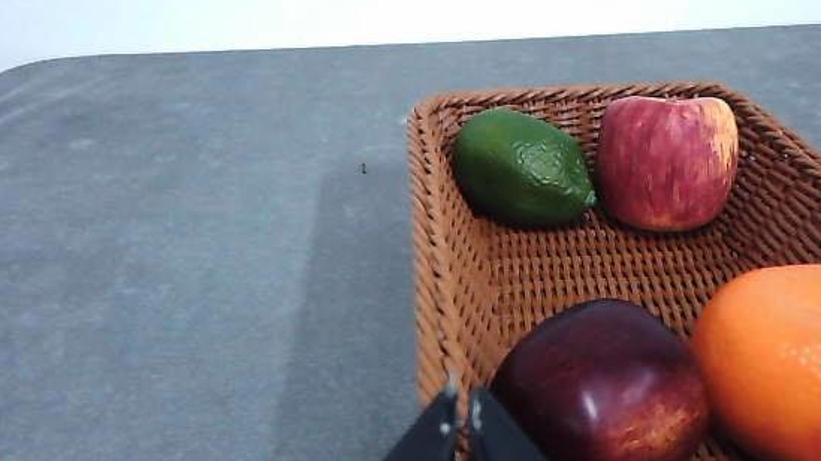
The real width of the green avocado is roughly 7.1cm.
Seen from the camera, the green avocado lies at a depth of 34.6cm.
